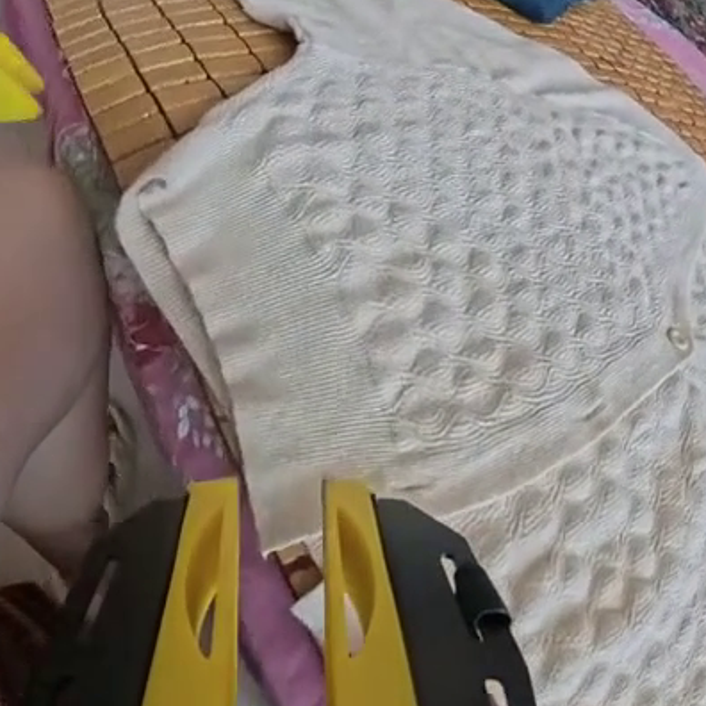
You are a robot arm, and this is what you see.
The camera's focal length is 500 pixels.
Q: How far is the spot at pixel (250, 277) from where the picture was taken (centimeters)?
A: 23 centimeters
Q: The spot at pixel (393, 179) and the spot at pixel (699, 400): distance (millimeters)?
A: 245 millimeters
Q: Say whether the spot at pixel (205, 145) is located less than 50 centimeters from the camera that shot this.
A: Yes
